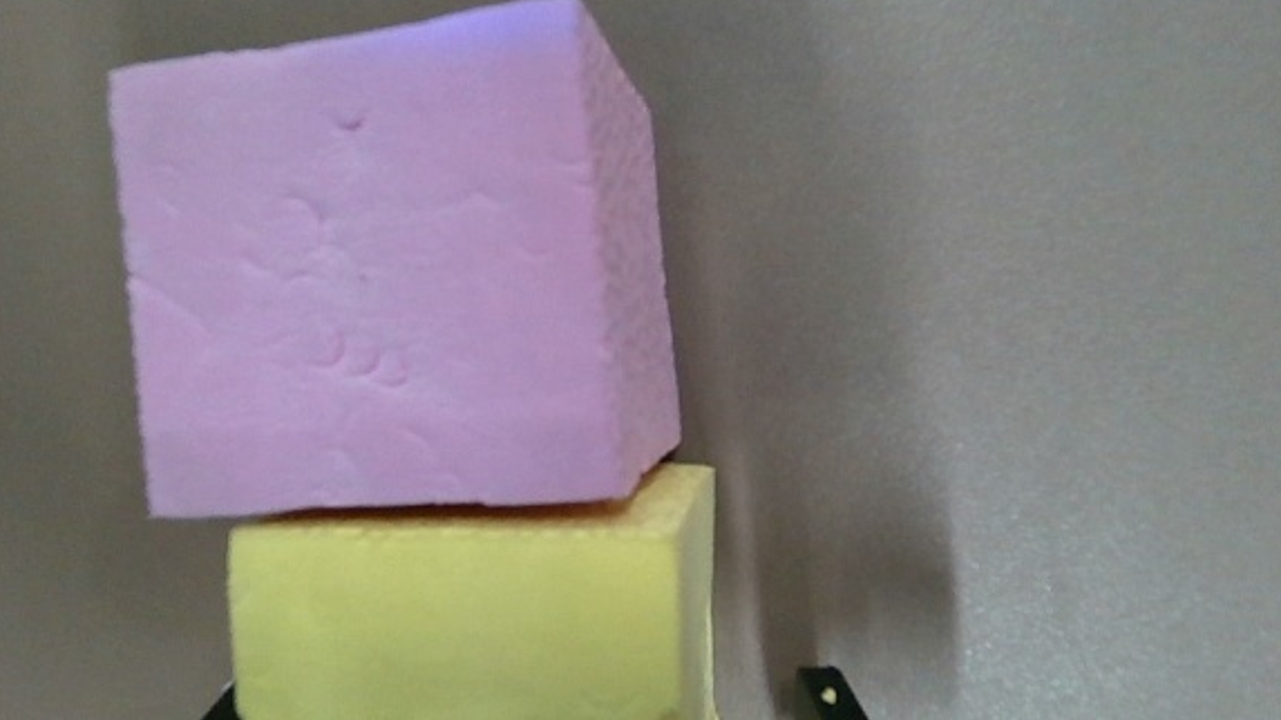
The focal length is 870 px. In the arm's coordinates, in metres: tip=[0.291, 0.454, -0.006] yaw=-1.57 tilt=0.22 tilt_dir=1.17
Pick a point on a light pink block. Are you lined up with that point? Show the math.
Light pink block: at (394, 229)
Going straight down, the gripper lands at: (543, 680)
Error right in the picture ≈ -0.002 m
Error up in the picture ≈ 0.078 m
Picture right, in the arm's axes = (cos(yaw), sin(yaw)) = (cos(-1.57), sin(-1.57)) = (0.001, -1.000)
Picture up, in the arm's axes = (-sin(yaw), cos(yaw)) = (1.000, 0.001)
Move = error right × picture right + error up × picture up = -0.002 × (0.001, -1.000) + 0.078 × (1.000, 0.001) = (0.078, 0.002) m
New position = tip + move = (0.291, 0.454) + (0.078, 0.002) = (0.369, 0.456) m
Distance to move = √(0.078² + 0.002²) = 0.078 m
Lined up (within 0.02 m)? 0.078 ≥ 0.02, so no
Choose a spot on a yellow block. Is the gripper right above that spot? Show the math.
Yellow block: at (477, 687)
Going straight down, the gripper lands at: (543, 680)
Error right in the picture ≈ 0.008 m (measured in the arm's xy plane; from this camera angle, the point appears left of the landing spot)
Error up in the picture ≈ 0.023 m
Picture right, in the arm's axes = (cos(yaw), sin(yaw)) = (cos(-1.57), sin(-1.57)) = (0.001, -1.000)
Picture up, in the arm's axes = (-sin(yaw), cos(yaw)) = (1.000, 0.001)
Move = error right × picture right + error up × picture up = 0.008 × (0.001, -1.000) + 0.023 × (1.000, 0.001) = (0.023, -0.008) m
New position = tip + move = (0.291, 0.454) + (0.023, -0.008) = (0.314, 0.446) m
Distance to move = √(0.023² + (-0.008)²) = 0.024 m
Lined up (within 0.02 m)? 0.024 ≥ 0.02, so no
